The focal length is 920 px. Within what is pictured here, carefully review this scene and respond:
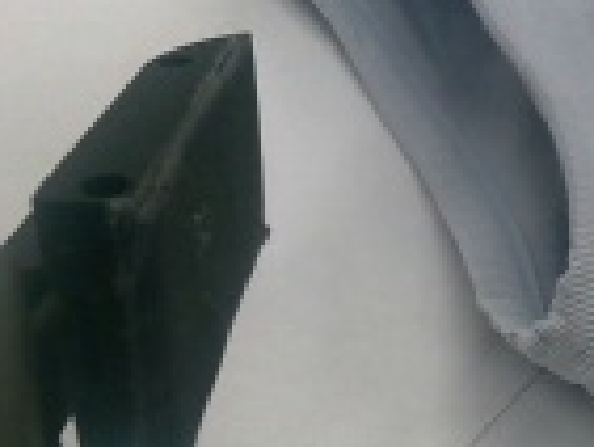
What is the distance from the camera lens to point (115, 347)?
0.08m

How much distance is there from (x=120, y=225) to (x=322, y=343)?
0.12 metres

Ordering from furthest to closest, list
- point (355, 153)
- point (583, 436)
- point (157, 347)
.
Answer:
1. point (355, 153)
2. point (583, 436)
3. point (157, 347)

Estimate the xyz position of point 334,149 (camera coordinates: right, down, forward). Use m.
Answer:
(0.010, -0.017, 0.216)

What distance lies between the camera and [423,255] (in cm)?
20.2

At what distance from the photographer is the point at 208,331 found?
3.74 inches

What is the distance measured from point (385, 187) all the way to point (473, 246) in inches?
1.02

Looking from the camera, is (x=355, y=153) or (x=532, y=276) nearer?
(x=532, y=276)

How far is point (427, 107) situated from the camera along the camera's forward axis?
0.719 ft

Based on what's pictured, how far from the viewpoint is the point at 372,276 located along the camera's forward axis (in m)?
0.20

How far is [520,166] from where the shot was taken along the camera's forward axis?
0.21 meters

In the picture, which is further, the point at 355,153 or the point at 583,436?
the point at 355,153

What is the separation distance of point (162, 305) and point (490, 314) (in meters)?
0.12

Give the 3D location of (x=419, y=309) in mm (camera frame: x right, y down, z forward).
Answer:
(27, 18, 195)

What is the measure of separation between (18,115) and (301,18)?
71mm

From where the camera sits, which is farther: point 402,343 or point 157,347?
point 402,343

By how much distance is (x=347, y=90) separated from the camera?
226 millimetres

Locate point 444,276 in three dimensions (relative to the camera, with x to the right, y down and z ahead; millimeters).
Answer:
(33, 12, 200)

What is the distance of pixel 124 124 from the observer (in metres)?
0.09

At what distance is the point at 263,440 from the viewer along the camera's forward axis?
0.18 meters

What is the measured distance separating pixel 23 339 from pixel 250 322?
0.12 metres

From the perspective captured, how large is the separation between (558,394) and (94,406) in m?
0.12

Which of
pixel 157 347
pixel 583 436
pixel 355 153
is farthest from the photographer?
pixel 355 153
